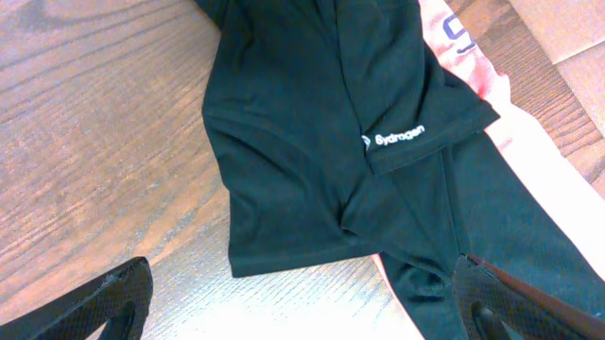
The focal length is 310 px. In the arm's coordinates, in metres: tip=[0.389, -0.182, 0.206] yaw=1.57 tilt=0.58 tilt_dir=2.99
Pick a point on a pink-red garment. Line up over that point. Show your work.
Pink-red garment: at (572, 203)
Going straight down, the gripper lands at: (279, 234)
Offset right in the image ≈ 0.321 m
Offset up in the image ≈ 0.033 m
Image right, in the arm's axes = (cos(yaw), sin(yaw)) = (cos(1.57), sin(1.57)) = (0.001, 1.000)
Image up, in the arm's axes = (-sin(yaw), cos(yaw)) = (-1.000, 0.001)
Move = offset right * image right + offset up * image up = 0.321 * (0.001, 1.000) + 0.033 * (-1.000, 0.001) = (-0.033, 0.321) m
Target = tip + move = (0.389, -0.182) + (-0.033, 0.321) = (0.356, 0.139) m
Length of the move = sqrt((-0.033)^2 + 0.321^2) = 0.323 m
Lined up before the move (within 0.02 m)? 0.323 >= 0.02, so no
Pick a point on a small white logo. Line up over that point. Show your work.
Small white logo: at (395, 137)
Going straight down, the gripper lands at: (279, 234)
Offset right in the image ≈ 0.112 m
Offset up in the image ≈ 0.095 m
Image right, in the arm's axes = (cos(yaw), sin(yaw)) = (cos(1.57), sin(1.57)) = (0.001, 1.000)
Image up, in the arm's axes = (-sin(yaw), cos(yaw)) = (-1.000, 0.001)
Move = offset right * image right + offset up * image up = 0.112 * (0.001, 1.000) + 0.095 * (-1.000, 0.001) = (-0.095, 0.112) m
Target = tip + move = (0.389, -0.182) + (-0.095, 0.112) = (0.294, -0.070) m
Length of the move = sqrt((-0.095)^2 + 0.112^2) = 0.147 m
Lined up before the move (within 0.02 m)? 0.147 >= 0.02, so no
